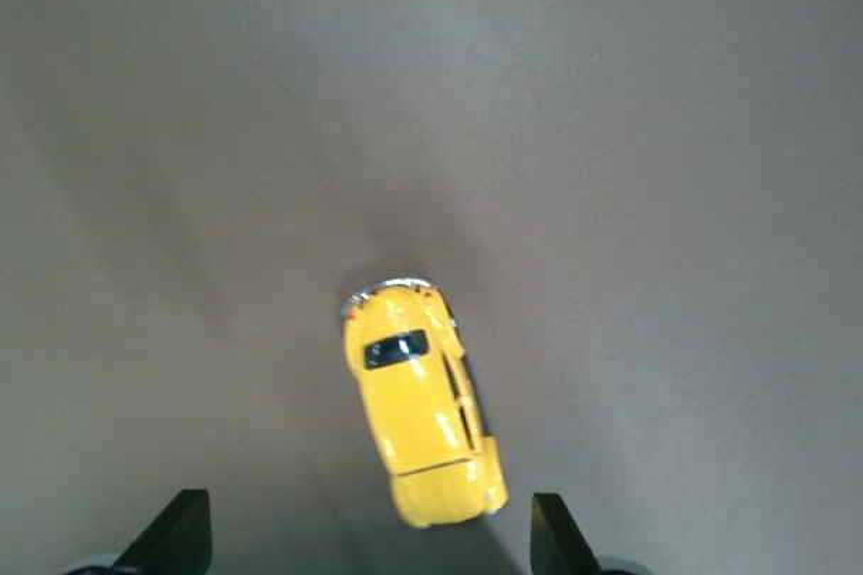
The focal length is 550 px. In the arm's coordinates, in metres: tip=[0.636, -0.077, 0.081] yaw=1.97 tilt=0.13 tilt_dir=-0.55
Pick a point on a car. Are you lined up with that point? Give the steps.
Car: pixel (420, 406)
Going straight down, the gripper lands at: (396, 435)
Error right in the image ≈ 0.009 m
Error up in the image ≈ 0.011 m
Image right, in the arm's axes = (cos(yaw), sin(yaw)) = (cos(1.97), sin(1.97)) = (-0.389, 0.921)
Image up, in the arm's axes = (-sin(yaw), cos(yaw)) = (-0.921, -0.389)
Move = error right × image right + error up × image up = 0.009 × (-0.389, 0.921) + 0.011 × (-0.921, -0.389) = (-0.014, 0.004) m
Target = tip + move = (0.636, -0.077) + (-0.014, 0.004) = (0.622, -0.073) m
Length of the move = √((-0.014)² + 0.004²) = 0.015 m
Lined up (within 0.02 m)? 0.015 < 0.02, so yes
